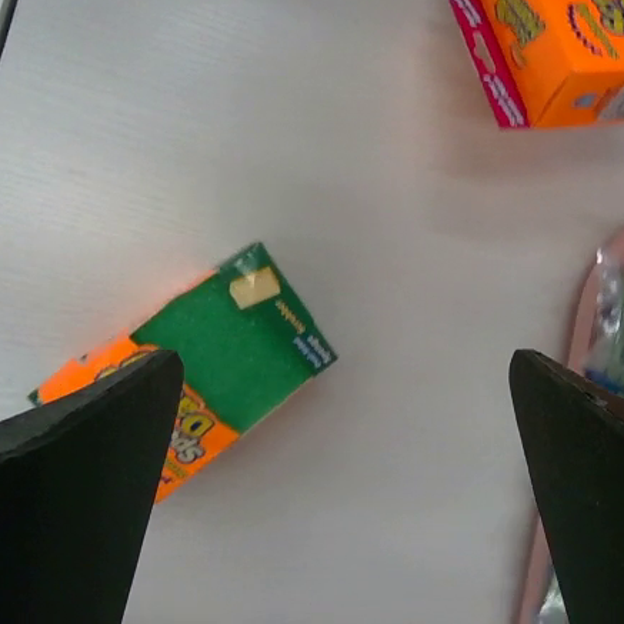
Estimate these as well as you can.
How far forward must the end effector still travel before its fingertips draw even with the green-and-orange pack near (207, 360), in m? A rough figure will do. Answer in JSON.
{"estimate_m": 0.06}

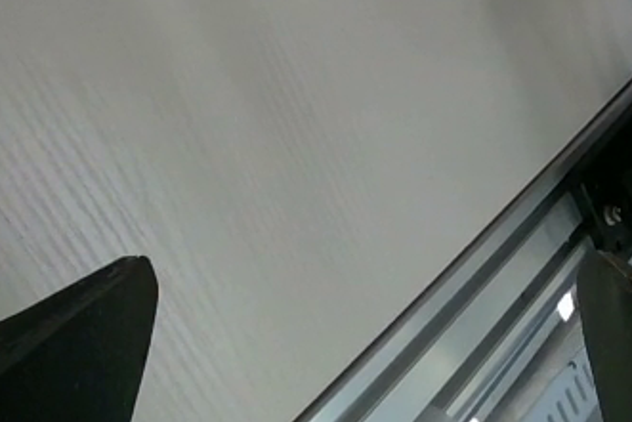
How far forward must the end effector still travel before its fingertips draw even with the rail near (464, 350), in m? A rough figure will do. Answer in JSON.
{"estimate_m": 0.09}

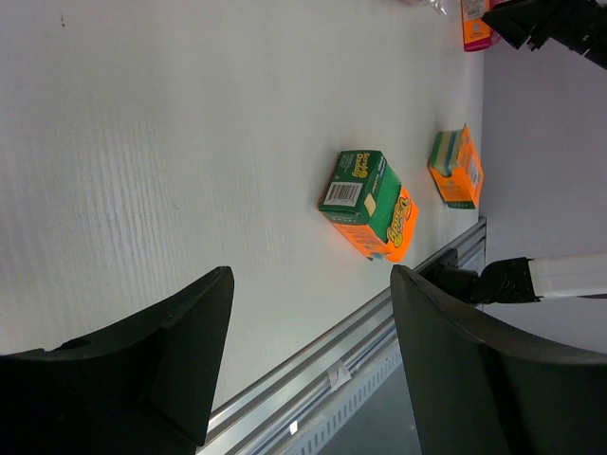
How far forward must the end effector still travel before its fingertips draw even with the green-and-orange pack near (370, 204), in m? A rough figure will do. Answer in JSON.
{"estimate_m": 0.16}

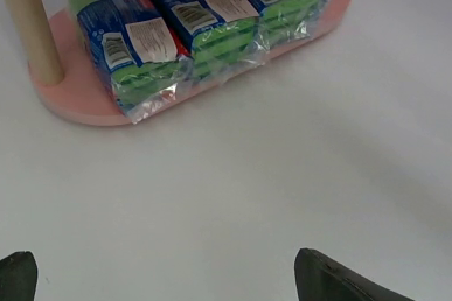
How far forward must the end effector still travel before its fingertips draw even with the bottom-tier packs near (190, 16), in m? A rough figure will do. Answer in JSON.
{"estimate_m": 0.31}

